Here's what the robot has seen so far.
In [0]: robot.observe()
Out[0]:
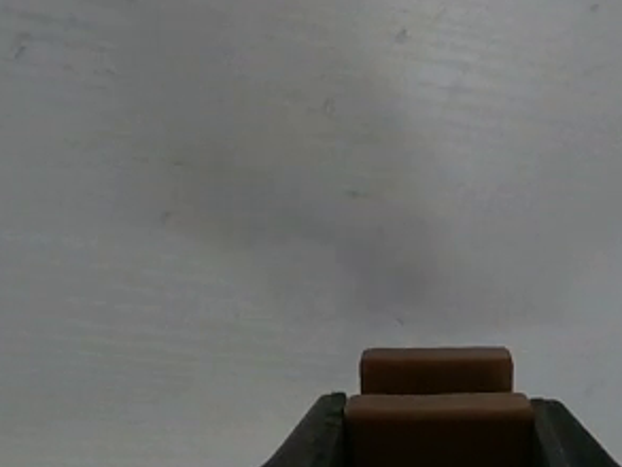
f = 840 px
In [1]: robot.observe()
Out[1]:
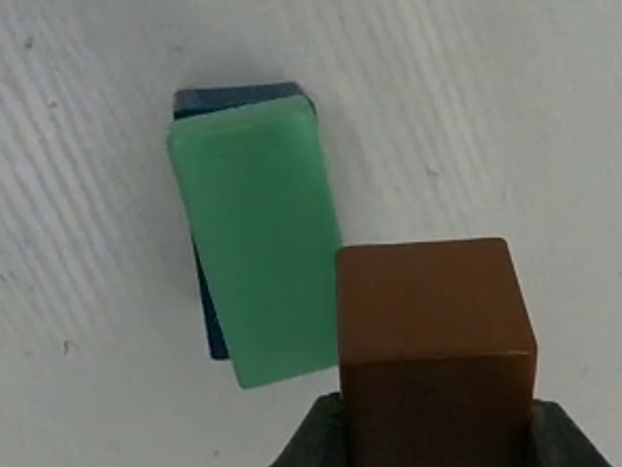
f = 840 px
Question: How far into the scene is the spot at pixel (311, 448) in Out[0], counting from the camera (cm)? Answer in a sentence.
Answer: I'd estimate 11.4 cm.

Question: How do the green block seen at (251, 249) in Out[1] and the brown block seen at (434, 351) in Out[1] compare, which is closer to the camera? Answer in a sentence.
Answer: The closer one is the brown block.

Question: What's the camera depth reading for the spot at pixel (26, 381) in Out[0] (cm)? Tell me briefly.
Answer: Close to 19.5 cm.

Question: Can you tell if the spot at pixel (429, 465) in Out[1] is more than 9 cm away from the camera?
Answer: Yes.

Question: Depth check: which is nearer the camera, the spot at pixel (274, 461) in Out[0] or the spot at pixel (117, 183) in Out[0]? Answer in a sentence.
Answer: It looks like the spot at pixel (274, 461) in Out[0] is nearer.

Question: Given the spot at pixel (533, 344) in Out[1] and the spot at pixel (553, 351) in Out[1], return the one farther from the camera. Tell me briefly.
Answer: Probably the spot at pixel (553, 351) in Out[1].

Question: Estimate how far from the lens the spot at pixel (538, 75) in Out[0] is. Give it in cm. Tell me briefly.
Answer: Roughly 16.8 cm from the viewpoint.

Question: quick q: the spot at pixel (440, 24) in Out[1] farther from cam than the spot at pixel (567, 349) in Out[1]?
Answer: No.

